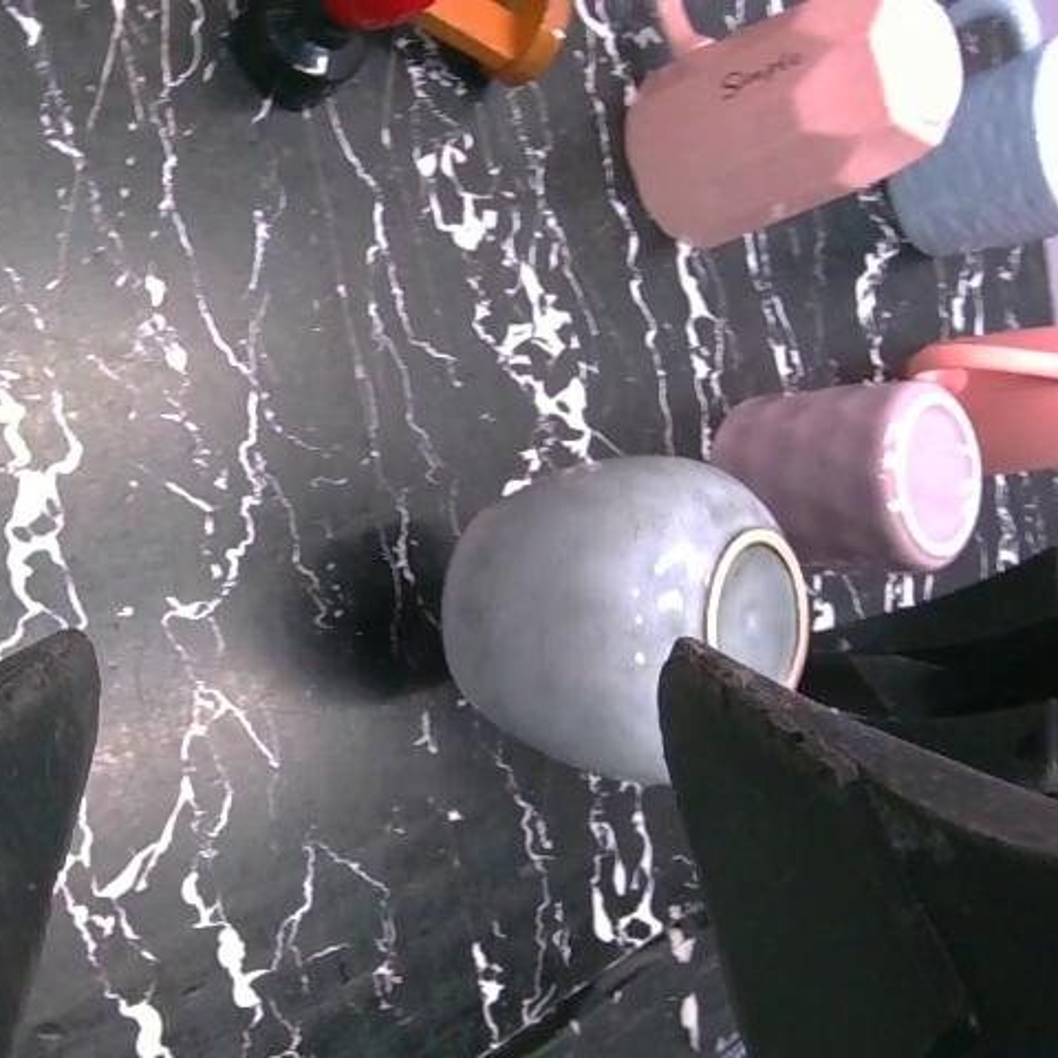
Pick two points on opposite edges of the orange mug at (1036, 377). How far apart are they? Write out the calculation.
True size ≈ 7.5 cm
Opposite edges: (1030, 328), (1049, 466)
Size in the image = √((1049 − 1030)² + (466 − 328)²) = 139 px
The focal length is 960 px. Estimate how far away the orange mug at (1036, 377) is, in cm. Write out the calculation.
Distance from the camera = focal length × true size ÷ size in the image = 960 × 7.5 ÷ 139 = 51.8 cm
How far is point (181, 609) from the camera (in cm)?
30.4
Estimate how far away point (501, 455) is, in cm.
38.0
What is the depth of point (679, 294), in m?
0.442
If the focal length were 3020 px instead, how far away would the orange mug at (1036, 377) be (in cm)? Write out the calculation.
Distance from the camera = focal length × true size ÷ size in the image = 3020 × 7.5 ÷ 139 = 162.9 cm
